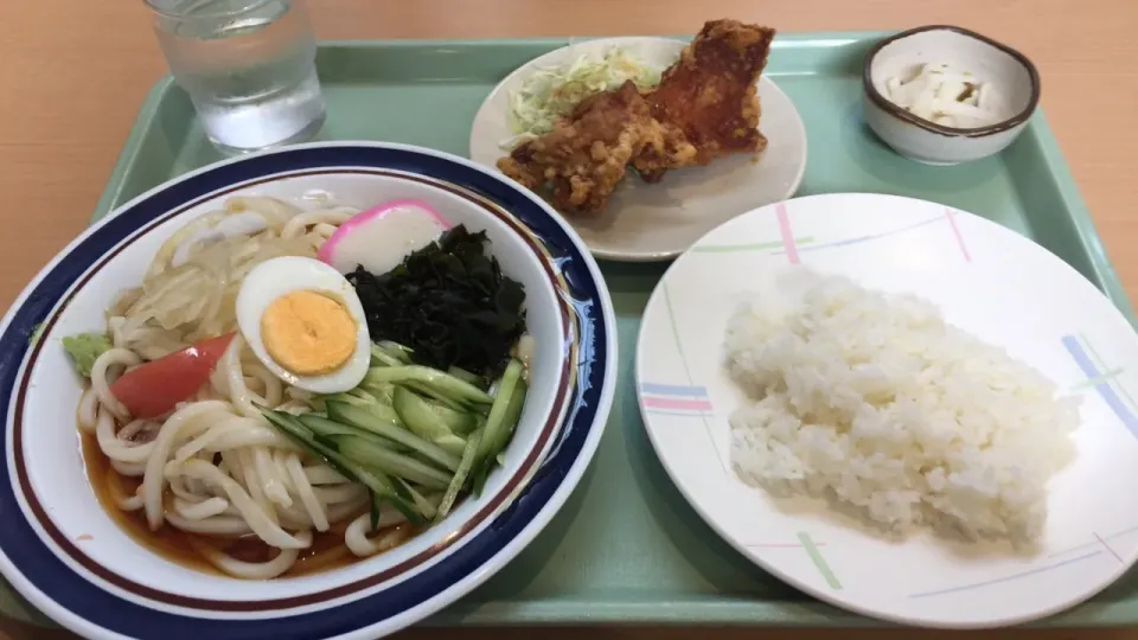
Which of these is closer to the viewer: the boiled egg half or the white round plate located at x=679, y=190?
the boiled egg half
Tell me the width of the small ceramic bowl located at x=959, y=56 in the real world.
3.4 in
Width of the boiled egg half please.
1.8 in
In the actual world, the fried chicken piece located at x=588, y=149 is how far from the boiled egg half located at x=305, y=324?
6.2 in
